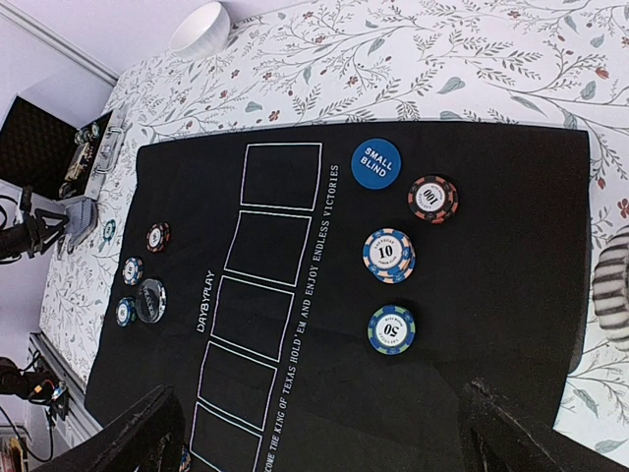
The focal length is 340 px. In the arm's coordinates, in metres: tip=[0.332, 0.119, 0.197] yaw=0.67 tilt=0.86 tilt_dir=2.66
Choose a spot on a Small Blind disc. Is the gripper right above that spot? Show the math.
Small Blind disc: pixel (375, 163)
Where the gripper would land: (419, 361)
Offset right in the picture ~ -0.021 m
Offset up in the picture ~ 0.180 m
Picture right, in the arm's axes = (cos(yaw), sin(yaw)) = (cos(0.67), sin(0.67)) = (0.784, 0.621)
Picture up, in the arm's axes = (-sin(yaw), cos(yaw)) = (-0.621, 0.784)
Move = offset right * picture right + offset up * picture up = -0.021 * (0.784, 0.621) + 0.180 * (-0.621, 0.784) = (-0.128, 0.128) m
Target = tip + move = (0.332, 0.119) + (-0.128, 0.128) = (0.204, 0.247) m
Distance to move = sqrt((-0.128)**2 + 0.128**2) = 0.181 m
Lined up (within 0.02 m)? 0.181 >= 0.02, so no
